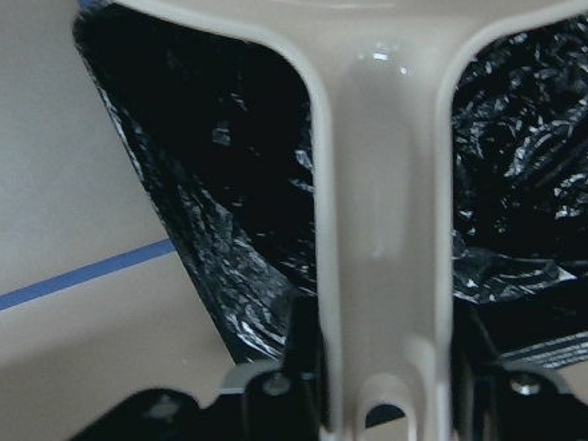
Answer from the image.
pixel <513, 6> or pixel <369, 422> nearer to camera pixel <513, 6>
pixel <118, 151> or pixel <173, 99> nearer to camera pixel <173, 99>
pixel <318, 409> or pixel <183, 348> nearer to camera pixel <318, 409>
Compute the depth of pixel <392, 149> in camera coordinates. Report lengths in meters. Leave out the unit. 0.152
